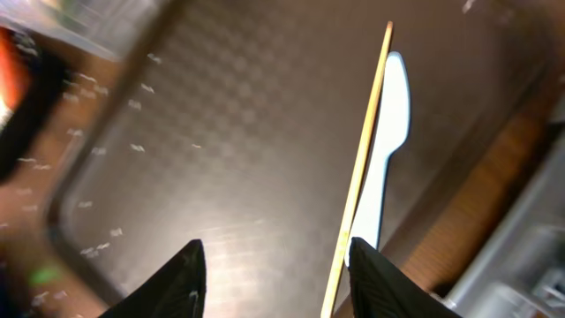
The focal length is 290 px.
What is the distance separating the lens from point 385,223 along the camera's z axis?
223mm

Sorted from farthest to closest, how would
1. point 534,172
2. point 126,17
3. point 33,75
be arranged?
point 33,75, point 126,17, point 534,172

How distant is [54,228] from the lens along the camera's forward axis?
288 mm

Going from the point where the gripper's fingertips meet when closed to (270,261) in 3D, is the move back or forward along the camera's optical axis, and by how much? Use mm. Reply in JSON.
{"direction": "forward", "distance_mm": 145}

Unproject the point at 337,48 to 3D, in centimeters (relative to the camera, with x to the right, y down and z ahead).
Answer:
(4.9, -9.2, 24.2)

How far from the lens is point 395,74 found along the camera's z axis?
0.748 feet

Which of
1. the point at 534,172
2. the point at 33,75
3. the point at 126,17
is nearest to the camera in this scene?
the point at 534,172

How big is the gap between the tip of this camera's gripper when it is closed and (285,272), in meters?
0.154

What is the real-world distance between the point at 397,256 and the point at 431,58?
0.515 feet

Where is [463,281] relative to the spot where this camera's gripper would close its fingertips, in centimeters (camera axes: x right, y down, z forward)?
(11.9, 4.5, 8.9)

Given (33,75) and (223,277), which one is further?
(33,75)

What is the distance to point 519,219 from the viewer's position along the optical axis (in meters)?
0.174

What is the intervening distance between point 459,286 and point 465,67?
15.9 centimetres

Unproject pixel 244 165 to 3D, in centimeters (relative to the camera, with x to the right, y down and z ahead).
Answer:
(-3.1, 0.7, 25.2)

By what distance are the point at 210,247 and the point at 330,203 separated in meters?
0.112

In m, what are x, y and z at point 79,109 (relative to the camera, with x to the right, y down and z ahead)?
(-0.208, -0.050, 0.295)

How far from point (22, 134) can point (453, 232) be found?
16.50 inches

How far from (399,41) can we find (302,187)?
0.143m

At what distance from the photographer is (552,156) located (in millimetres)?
183

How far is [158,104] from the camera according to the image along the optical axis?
0.899ft

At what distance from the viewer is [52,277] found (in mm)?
281

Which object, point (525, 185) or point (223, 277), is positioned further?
point (223, 277)

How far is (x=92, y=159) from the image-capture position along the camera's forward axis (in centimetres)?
28.6

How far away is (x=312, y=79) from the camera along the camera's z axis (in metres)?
0.244

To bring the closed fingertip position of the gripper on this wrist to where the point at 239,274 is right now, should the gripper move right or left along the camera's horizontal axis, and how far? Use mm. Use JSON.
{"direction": "left", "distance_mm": 34}

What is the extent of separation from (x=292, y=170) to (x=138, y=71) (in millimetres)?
182

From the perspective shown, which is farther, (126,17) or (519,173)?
(126,17)
